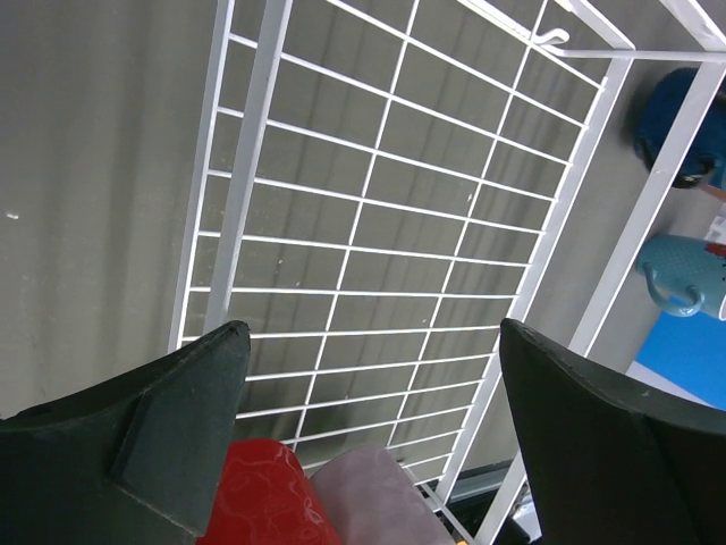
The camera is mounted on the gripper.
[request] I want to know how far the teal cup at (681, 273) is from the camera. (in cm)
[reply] ~49.9 cm
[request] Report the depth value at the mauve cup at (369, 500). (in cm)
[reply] ~27.8 cm
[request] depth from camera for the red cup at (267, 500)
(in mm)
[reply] ~226 mm
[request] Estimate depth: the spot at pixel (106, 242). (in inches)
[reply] ~8.4 in
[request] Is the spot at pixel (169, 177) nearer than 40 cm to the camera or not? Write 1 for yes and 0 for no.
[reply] 1
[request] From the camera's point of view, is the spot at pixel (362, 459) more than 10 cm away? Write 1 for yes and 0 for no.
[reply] 1
